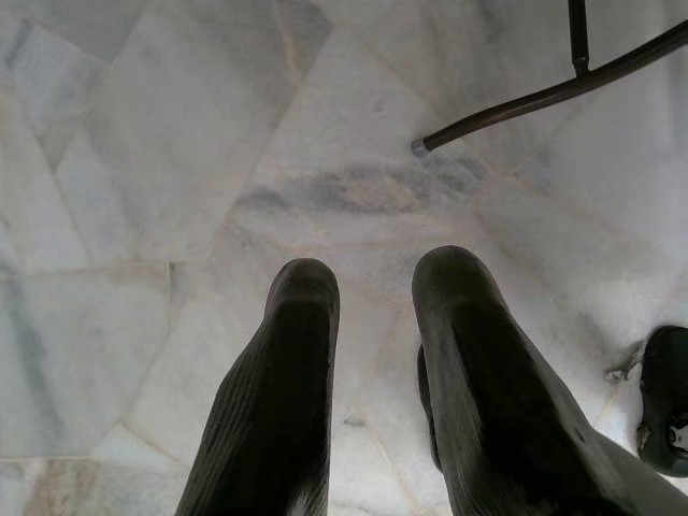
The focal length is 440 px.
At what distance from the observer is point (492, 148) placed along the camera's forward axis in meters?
0.622

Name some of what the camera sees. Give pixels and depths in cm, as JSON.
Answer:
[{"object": "dark table leg", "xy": [548, 97], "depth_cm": 48.1}]

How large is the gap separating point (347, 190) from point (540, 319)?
32.6cm

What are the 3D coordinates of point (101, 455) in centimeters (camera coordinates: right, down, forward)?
(-38.0, 30.6, 67.1)

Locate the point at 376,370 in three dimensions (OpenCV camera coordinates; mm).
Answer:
(41, 160, 620)

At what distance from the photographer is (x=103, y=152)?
71.4 cm

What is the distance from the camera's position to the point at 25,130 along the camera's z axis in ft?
2.430

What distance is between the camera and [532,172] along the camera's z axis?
61.2 cm

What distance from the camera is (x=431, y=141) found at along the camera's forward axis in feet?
1.954

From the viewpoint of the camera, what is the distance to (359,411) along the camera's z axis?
2.031 feet

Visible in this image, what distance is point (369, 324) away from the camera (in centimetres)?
62.8

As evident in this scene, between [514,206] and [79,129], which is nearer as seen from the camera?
[514,206]

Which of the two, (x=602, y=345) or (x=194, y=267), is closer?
(x=602, y=345)

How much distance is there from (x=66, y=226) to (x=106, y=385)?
268mm

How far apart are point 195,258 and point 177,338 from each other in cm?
12.5

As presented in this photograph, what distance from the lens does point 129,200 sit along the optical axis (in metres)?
0.700

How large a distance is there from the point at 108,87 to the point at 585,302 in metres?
0.809
